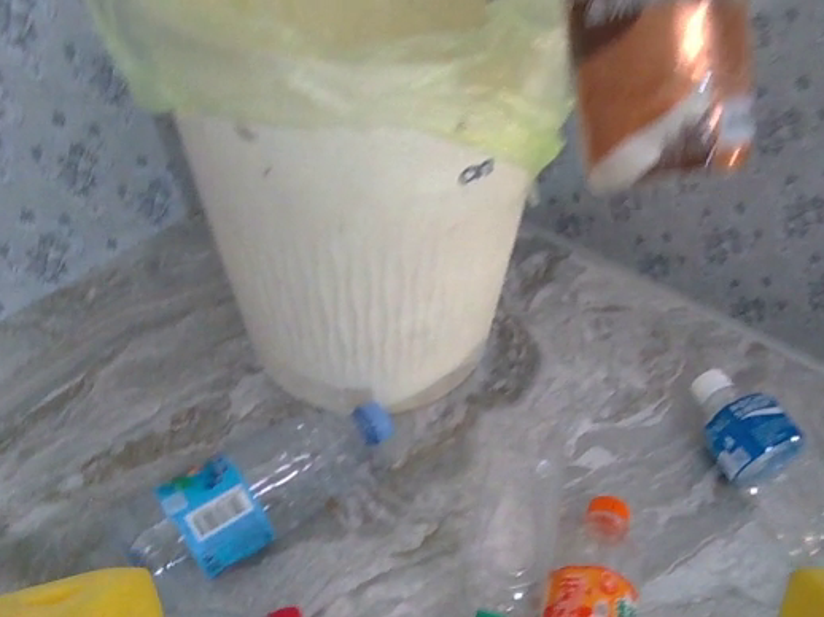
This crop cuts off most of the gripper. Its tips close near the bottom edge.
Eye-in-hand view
end effector to the blue label at <209, 503> axial - 24 cm.
the blue label at <209, 503> left/right of gripper - Left.
